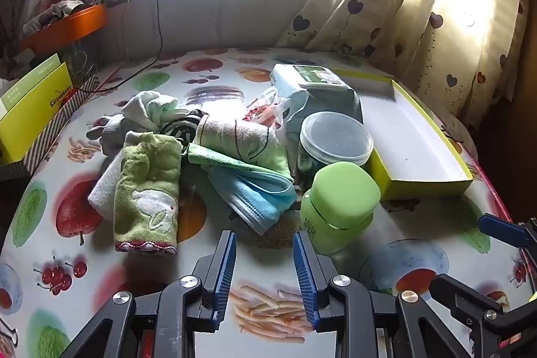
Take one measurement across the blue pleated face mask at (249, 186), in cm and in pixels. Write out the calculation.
True size ≈ 4.3 cm
Edge pixels: (230, 206), (264, 172)
Size in the image = √((264 − 230)² + (206 − 172)²) = 48 px
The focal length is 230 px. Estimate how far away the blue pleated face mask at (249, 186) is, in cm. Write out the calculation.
Depth = focal length × true size ÷ size in the image = 230 × 4.3 ÷ 48 = 20.6 cm
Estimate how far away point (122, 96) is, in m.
0.365
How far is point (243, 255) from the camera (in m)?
0.183
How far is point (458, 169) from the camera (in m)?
0.236
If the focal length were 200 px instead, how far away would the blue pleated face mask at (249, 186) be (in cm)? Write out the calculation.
Depth = focal length × true size ÷ size in the image = 200 × 4.3 ÷ 48 = 17.9 cm
